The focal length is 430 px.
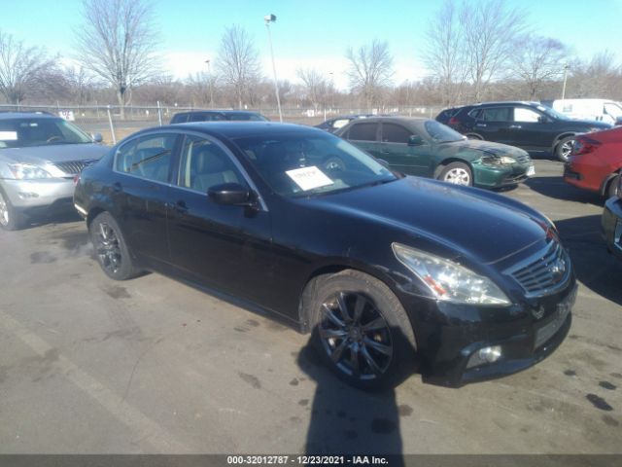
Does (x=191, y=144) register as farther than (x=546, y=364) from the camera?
Yes

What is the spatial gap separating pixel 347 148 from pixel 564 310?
2.37 metres

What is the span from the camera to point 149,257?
13.4ft

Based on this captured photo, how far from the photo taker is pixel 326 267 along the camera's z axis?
8.95 feet

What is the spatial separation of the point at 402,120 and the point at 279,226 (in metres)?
6.37

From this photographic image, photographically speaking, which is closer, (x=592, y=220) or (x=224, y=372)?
(x=224, y=372)

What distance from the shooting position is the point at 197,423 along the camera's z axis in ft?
8.18

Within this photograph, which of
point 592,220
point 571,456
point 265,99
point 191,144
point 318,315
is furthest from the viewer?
point 265,99

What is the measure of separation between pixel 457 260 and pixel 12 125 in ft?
24.8

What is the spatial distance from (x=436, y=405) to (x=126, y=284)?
134 inches

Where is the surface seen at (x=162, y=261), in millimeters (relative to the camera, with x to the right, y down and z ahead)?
(-1367, 256, 3936)

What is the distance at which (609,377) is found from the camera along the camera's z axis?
274cm

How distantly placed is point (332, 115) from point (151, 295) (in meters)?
35.0

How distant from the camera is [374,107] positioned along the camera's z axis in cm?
4106

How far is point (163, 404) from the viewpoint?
2.67 meters

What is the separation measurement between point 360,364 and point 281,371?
579 mm

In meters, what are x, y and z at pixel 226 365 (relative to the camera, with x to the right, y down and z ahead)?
(-0.60, 0.94, 3.06)

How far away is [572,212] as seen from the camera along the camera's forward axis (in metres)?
6.67

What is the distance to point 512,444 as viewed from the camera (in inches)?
89.0

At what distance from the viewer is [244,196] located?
3027 millimetres

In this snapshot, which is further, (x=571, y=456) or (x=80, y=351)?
(x=80, y=351)

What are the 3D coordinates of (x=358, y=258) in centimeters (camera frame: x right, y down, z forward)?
(28, 15, 253)

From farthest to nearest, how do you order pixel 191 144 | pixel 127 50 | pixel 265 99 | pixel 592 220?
1. pixel 265 99
2. pixel 127 50
3. pixel 592 220
4. pixel 191 144
